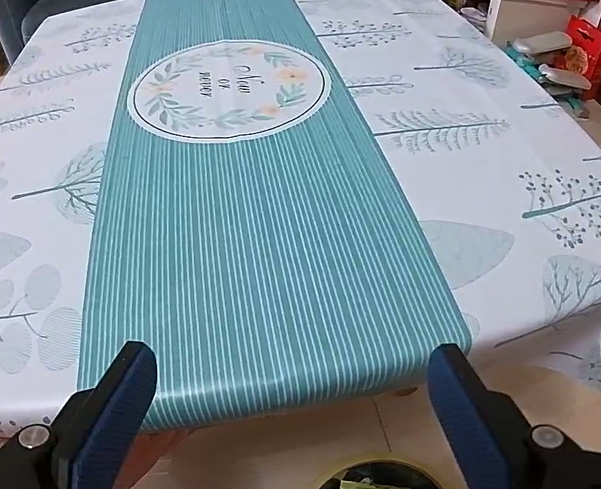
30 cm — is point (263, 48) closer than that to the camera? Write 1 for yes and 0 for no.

0

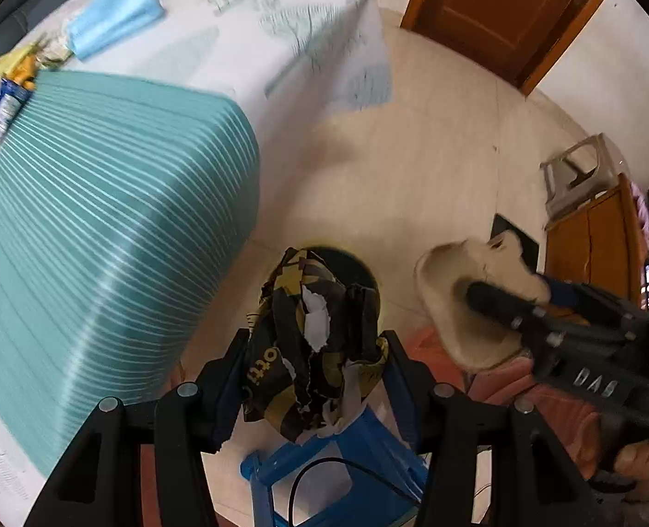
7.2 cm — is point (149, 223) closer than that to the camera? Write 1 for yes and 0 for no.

0

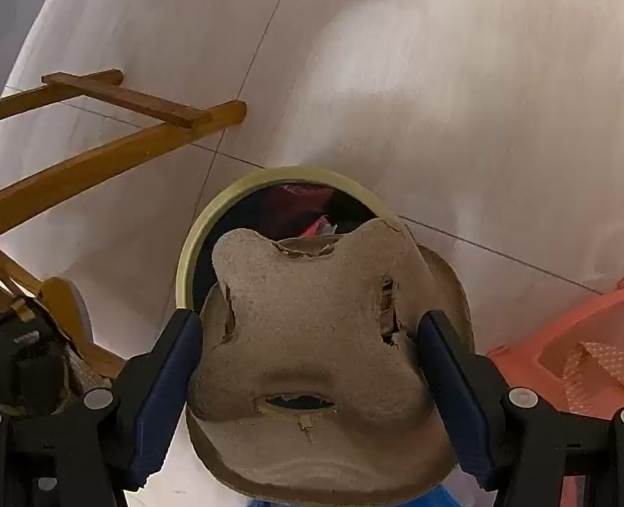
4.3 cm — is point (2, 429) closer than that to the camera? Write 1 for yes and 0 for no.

0

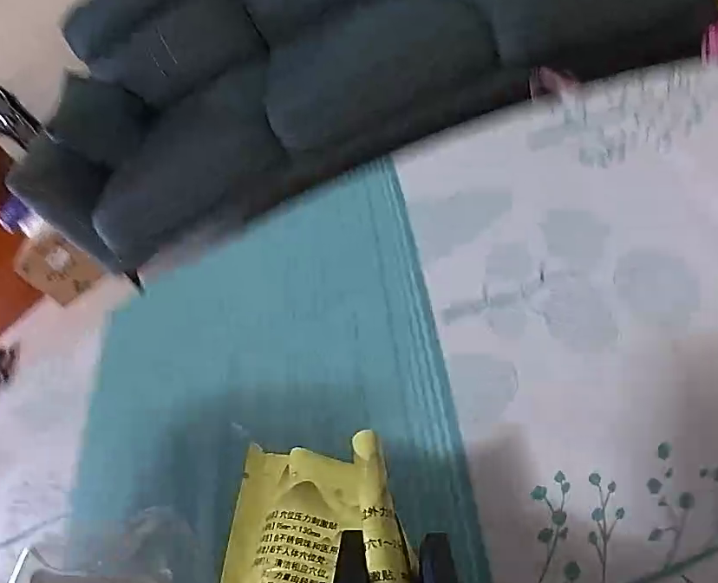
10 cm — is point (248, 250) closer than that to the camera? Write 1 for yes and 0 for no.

0

